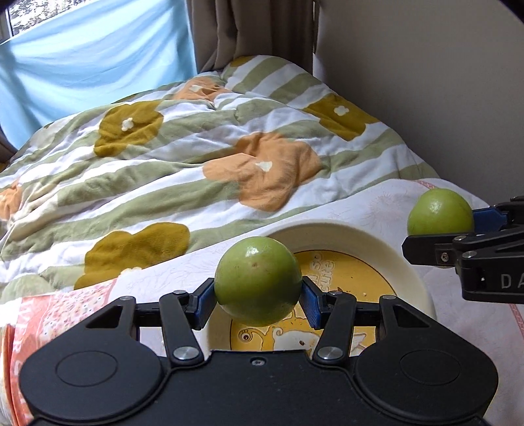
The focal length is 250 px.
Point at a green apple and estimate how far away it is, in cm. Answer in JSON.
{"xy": [257, 279], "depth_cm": 11.7}
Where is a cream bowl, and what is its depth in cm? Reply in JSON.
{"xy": [331, 234], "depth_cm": 22.7}
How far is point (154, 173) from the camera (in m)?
0.57
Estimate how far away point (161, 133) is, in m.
0.61
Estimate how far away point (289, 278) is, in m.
0.12
